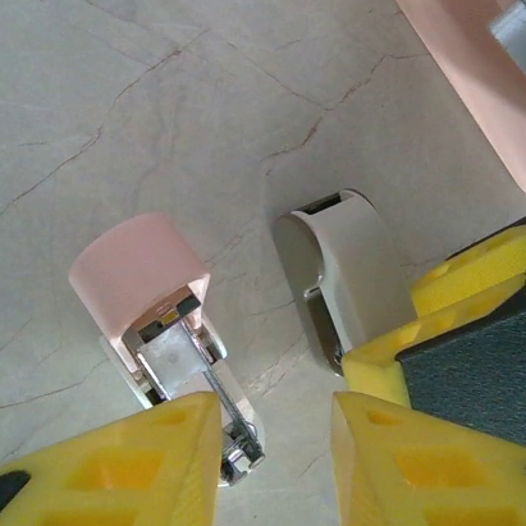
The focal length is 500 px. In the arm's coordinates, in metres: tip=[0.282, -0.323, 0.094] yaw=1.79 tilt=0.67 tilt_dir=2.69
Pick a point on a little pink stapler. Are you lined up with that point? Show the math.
Little pink stapler: pixel (140, 278)
Where the gripper would land if lowered straight down: (191, 363)
Gap right in the picture ≈ -0.025 m
Gap up in the picture ≈ 0.026 m
Picture right, in the arm's axes = (cos(yaw), sin(yaw)) = (cos(1.79), sin(1.79)) = (-0.217, 0.976)
Picture up, in the arm's axes = (-sin(yaw), cos(yaw)) = (-0.976, -0.217)
Move = gap right × picture right + gap up × picture up = -0.025 × (-0.217, 0.976) + 0.026 × (-0.976, -0.217) = (-0.020, -0.030) m
Goal = tip + move = (0.282, -0.323) + (-0.020, -0.030) = (0.262, -0.353) m
Length of the move = √((-0.020)² + (-0.030)²) = 0.036 m
Lined up (within 0.02 m)? 0.036 ≥ 0.02, so no
